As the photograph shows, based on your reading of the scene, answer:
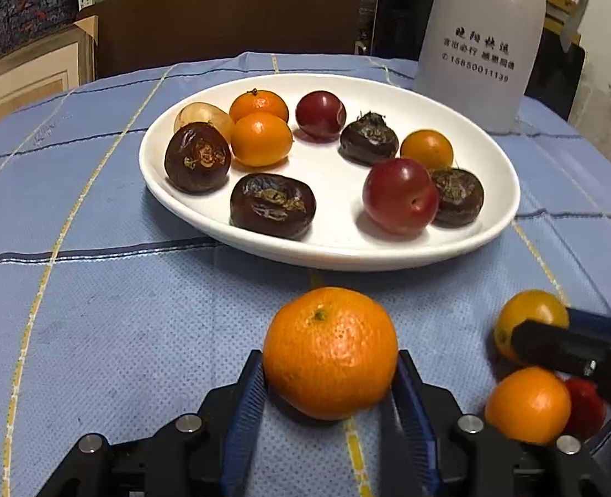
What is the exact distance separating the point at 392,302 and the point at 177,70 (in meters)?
0.45

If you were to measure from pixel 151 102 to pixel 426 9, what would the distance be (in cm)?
100.3

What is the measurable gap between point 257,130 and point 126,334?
0.464 feet

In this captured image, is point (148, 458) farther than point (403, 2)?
No

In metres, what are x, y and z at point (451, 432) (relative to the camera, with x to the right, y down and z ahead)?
(0.036, 0.045, 0.069)

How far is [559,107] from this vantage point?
109.7cm

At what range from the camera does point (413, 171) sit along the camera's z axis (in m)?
0.16

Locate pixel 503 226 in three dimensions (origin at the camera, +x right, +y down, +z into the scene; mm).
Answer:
(99, -13, 150)

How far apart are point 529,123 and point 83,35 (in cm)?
113.8

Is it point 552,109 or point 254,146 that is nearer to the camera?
point 254,146

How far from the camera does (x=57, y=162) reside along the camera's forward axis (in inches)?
9.79

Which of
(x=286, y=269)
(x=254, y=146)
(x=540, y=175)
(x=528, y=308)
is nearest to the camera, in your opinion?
(x=528, y=308)

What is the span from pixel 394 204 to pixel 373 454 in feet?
0.37

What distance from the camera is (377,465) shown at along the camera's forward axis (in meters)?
0.10

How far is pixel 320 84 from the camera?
307mm

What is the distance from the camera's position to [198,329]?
0.14 m

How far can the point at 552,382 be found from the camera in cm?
9.6

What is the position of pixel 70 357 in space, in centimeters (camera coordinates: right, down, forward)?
(-11.2, 4.8, 12.6)

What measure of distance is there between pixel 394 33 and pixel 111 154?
3.375 ft

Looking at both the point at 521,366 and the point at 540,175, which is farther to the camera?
the point at 540,175

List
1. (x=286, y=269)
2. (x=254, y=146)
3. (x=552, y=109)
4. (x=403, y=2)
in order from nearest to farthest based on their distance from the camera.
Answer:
(x=286, y=269) → (x=254, y=146) → (x=403, y=2) → (x=552, y=109)

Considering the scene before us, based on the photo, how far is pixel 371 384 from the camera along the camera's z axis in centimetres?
9.6

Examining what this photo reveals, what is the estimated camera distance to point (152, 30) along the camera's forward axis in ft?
2.63
